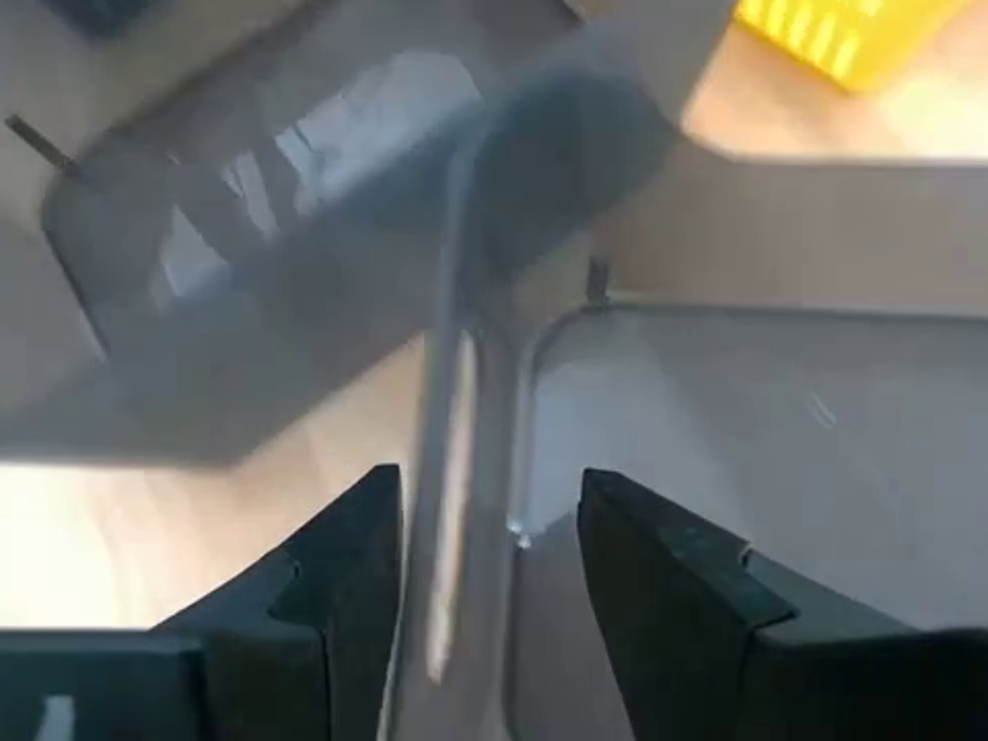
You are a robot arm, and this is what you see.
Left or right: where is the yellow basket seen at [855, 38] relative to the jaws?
My answer: right.
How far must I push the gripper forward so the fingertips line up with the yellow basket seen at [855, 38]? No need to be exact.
3 in along the approach axis.
